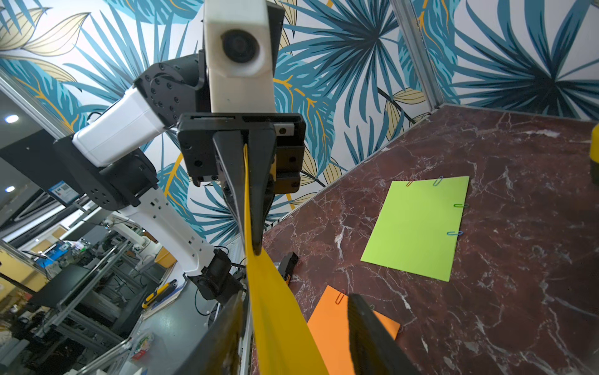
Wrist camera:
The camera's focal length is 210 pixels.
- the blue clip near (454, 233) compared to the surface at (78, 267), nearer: blue clip near (454, 233)
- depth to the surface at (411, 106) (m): 0.712
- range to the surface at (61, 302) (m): 1.542
